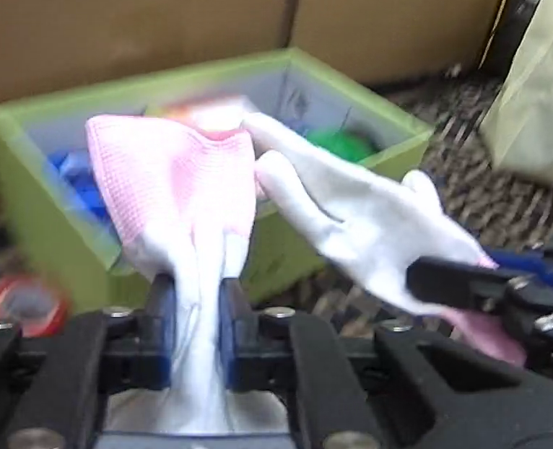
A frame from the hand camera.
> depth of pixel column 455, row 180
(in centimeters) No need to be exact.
The depth is 57 centimeters.
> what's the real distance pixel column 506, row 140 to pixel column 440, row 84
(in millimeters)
Just about 240 millimeters.
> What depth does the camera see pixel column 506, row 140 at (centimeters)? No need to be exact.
Estimated at 60 centimeters.
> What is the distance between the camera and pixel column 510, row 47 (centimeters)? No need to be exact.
The depth is 85 centimeters.
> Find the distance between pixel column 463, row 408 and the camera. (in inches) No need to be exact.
It's about 3 inches away.
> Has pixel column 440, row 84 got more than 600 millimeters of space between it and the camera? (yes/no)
yes
